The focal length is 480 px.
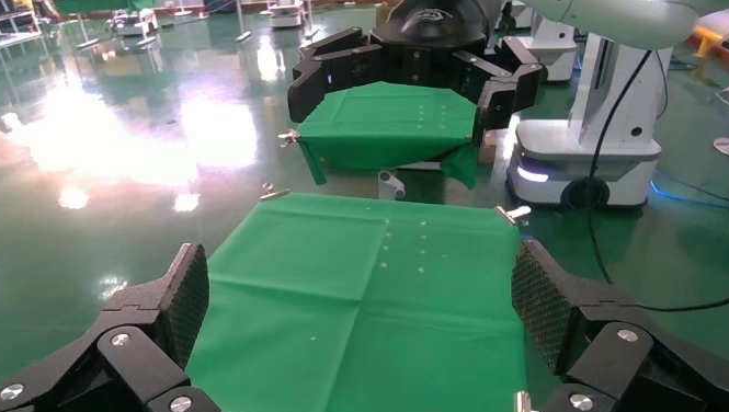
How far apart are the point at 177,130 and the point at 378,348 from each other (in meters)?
3.015

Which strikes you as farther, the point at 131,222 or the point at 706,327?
the point at 131,222

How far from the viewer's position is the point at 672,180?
8.585 ft

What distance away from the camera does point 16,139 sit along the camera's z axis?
313.9 centimetres

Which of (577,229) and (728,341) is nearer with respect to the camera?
(728,341)

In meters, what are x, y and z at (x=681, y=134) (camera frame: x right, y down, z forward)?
(1.979, -0.446, 3.157)

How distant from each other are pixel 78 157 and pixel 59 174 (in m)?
0.250

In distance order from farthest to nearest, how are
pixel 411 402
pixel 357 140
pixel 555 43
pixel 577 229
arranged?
pixel 555 43 > pixel 577 229 > pixel 357 140 > pixel 411 402

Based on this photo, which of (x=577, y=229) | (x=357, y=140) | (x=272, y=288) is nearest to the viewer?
(x=272, y=288)

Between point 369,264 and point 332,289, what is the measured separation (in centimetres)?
10.3

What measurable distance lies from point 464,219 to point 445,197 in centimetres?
142.7

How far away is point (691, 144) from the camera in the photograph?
9.926ft

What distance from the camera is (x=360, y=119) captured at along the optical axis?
1.586 m

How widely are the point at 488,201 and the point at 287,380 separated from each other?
1.950 m

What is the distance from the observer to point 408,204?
3.635 ft

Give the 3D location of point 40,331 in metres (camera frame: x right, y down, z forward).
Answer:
(-1.216, 0.469, 1.665)

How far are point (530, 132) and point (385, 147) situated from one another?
116.6 centimetres

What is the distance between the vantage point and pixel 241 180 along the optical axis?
2.739 metres

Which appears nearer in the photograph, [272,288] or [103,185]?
[272,288]

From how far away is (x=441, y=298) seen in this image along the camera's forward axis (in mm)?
835

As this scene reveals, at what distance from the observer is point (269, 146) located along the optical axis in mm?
3150

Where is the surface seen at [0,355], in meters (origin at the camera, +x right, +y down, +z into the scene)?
(-1.288, 0.528, 1.555)

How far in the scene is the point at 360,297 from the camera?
32.67 inches
